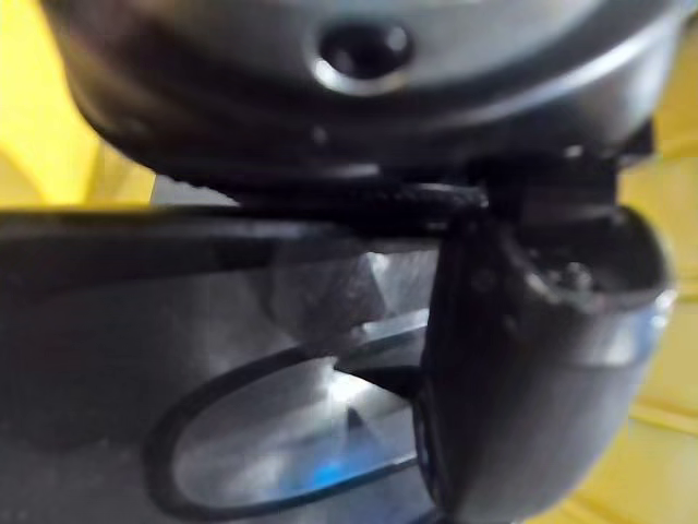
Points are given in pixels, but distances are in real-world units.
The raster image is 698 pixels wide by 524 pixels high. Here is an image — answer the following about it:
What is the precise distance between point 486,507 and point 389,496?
50 mm

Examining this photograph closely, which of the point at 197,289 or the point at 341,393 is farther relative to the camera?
the point at 341,393

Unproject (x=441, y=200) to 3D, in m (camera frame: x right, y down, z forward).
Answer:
(0.016, -0.017, 0.068)

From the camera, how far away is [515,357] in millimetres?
55

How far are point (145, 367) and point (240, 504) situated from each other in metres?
0.05

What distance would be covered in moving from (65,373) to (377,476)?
90 mm

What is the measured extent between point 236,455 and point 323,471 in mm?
28

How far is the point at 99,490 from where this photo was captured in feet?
0.25

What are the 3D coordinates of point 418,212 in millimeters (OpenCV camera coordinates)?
(12, -16, 74)

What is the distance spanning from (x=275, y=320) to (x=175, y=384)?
0.03 meters

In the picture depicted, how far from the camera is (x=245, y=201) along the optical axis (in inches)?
2.65

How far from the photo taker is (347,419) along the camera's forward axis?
97mm

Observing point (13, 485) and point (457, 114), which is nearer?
point (457, 114)

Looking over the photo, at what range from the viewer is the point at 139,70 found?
0.04 m

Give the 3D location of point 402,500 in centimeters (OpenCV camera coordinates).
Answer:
(1.4, 7.5, 11.2)

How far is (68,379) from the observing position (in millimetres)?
65

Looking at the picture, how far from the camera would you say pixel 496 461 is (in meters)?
0.06

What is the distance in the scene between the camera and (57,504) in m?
0.07

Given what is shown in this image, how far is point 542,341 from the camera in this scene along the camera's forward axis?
0.167 ft

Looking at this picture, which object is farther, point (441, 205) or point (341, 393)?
point (341, 393)

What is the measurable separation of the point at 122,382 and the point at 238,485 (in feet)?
0.14
